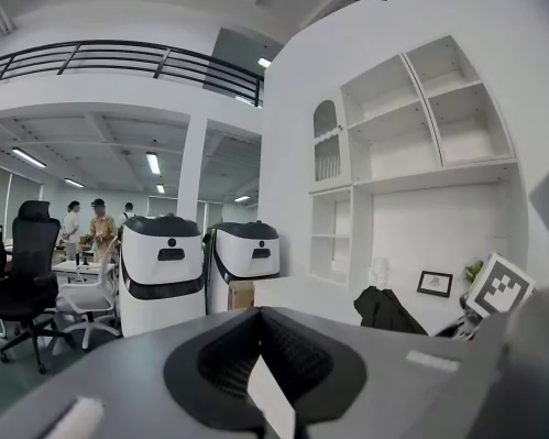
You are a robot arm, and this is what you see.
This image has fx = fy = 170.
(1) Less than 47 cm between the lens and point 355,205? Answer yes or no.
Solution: no
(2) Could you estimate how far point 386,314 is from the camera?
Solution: 19.8 cm
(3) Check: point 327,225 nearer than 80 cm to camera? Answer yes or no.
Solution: no
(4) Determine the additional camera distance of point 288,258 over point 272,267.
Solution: 21.8 cm
